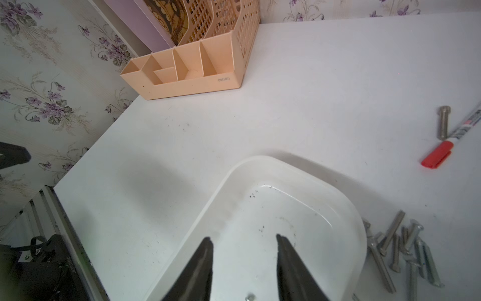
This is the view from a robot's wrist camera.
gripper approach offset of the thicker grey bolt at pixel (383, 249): 5.9 cm
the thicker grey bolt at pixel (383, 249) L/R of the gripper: right
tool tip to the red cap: 26.6 cm
